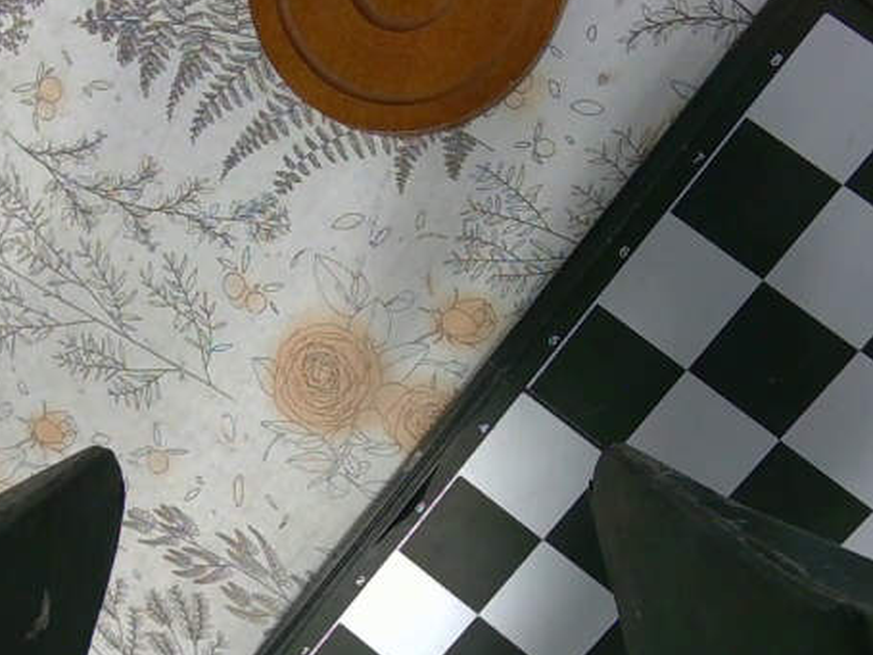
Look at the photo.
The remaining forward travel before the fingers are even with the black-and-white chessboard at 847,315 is 9.0 cm.
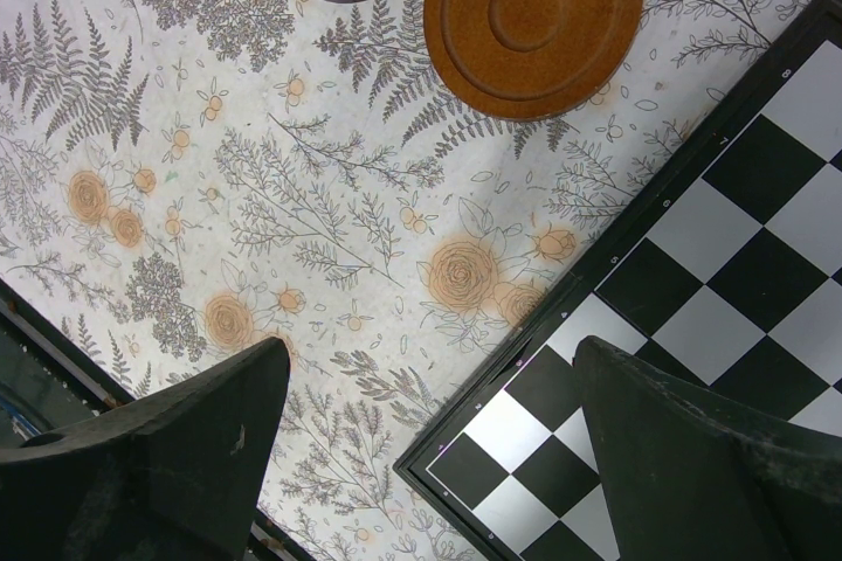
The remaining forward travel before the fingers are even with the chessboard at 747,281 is 6.9 cm.
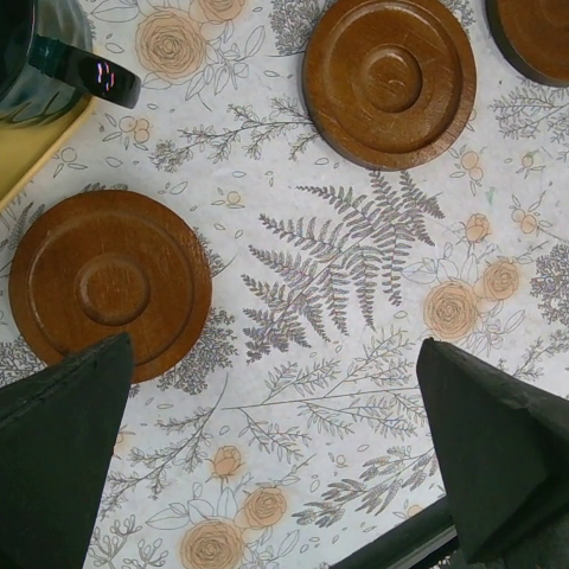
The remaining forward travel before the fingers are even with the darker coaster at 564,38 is 25.7 cm.
